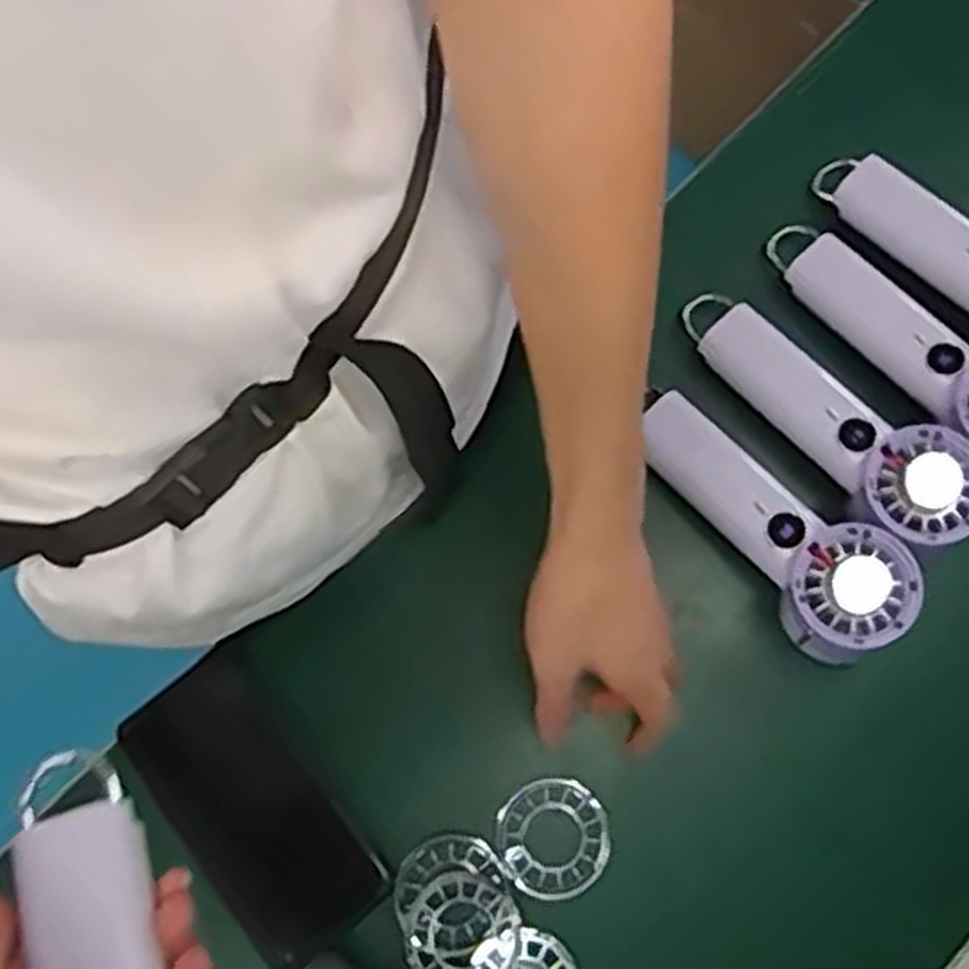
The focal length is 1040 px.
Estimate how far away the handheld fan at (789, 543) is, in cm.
54.8
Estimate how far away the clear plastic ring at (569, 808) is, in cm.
54.7
